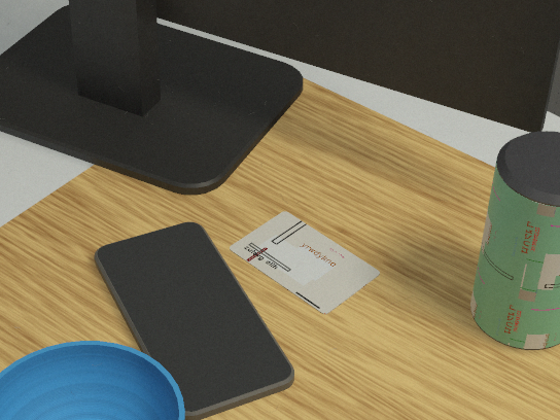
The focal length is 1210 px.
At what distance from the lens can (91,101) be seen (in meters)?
0.893

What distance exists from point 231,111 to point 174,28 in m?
0.136

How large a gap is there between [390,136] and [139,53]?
0.627 feet

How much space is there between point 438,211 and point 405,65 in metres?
0.108

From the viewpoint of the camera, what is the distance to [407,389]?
703 mm

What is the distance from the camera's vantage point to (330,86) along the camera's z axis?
93.4 centimetres

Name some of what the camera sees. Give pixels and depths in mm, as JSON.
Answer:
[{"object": "card", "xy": [305, 261], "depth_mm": 782}, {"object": "monitor", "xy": [242, 93], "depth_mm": 907}, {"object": "phone", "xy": [194, 318], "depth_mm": 731}, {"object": "can", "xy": [539, 238], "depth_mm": 666}]

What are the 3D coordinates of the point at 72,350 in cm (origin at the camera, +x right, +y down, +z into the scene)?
(-11.4, 7.7, 67.1)

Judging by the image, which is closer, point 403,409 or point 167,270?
point 403,409

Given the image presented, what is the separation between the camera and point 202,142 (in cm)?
86.0

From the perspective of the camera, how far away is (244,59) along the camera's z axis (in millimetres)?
941

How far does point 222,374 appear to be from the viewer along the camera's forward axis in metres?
0.698

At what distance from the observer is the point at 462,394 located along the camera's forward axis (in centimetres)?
70.1

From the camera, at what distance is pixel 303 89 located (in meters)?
0.931

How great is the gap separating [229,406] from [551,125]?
36.5 centimetres

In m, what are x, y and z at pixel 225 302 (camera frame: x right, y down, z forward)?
(-0.033, 0.056, 0.742)
